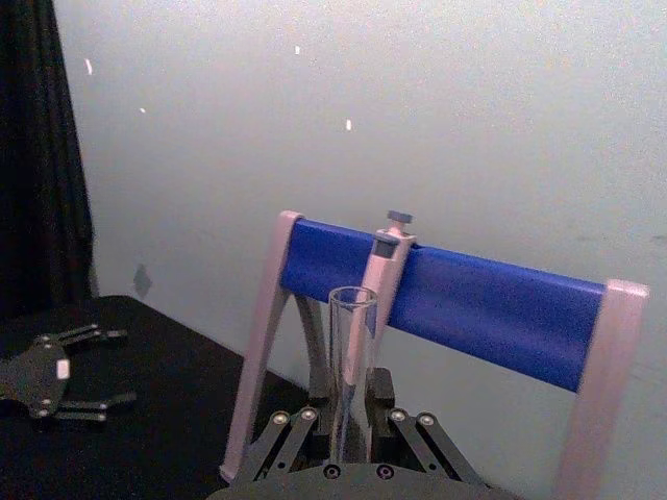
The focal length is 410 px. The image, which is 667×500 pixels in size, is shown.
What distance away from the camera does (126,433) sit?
473 millimetres

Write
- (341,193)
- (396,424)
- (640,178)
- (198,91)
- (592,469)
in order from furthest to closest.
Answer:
(198,91), (341,193), (640,178), (592,469), (396,424)

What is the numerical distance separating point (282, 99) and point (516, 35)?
27.5 cm

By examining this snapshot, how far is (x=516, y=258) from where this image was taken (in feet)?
1.245

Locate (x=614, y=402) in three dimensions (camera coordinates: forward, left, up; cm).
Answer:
(23.1, -16.1, -8.7)

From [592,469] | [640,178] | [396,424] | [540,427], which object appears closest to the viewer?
[396,424]

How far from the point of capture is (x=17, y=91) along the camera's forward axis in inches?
31.68

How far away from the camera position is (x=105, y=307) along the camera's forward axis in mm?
798

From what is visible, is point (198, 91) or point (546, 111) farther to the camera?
point (198, 91)

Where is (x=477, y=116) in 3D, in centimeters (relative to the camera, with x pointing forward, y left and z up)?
(37.7, -13.5, 12.4)

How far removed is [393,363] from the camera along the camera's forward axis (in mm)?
484

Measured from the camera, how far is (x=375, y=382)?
0.479 ft

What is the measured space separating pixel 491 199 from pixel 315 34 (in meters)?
0.275

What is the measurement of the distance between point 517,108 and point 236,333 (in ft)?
1.693

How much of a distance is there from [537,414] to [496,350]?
172mm

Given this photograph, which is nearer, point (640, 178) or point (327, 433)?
point (327, 433)

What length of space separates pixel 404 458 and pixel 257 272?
50.0cm

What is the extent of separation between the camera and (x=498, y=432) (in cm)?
42.1

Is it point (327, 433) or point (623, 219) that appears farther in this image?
point (623, 219)

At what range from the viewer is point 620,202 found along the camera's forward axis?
1.061 feet

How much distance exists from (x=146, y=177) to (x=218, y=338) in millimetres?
318

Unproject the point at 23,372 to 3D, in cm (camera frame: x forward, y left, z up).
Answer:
(34.3, 25.9, -10.3)

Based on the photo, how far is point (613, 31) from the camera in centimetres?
30.7
